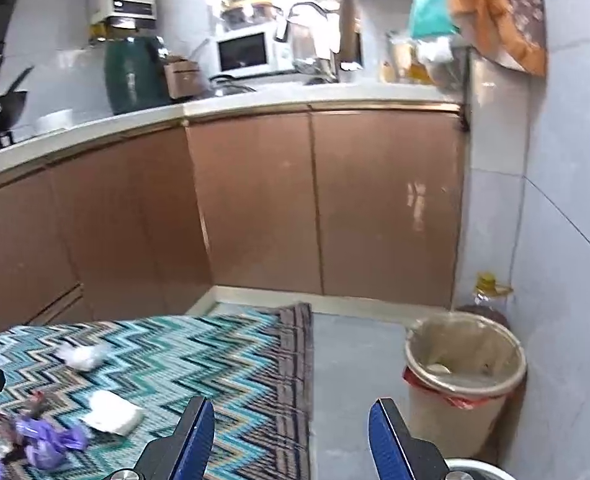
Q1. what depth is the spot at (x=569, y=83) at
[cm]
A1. 48.3

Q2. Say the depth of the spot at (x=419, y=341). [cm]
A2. 80.7

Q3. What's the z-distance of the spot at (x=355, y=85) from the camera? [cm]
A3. 104.2

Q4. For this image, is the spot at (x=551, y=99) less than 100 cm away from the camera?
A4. yes

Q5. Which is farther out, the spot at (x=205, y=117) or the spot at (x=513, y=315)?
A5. spot at (x=205, y=117)

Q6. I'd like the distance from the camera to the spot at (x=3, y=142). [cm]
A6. 83.9

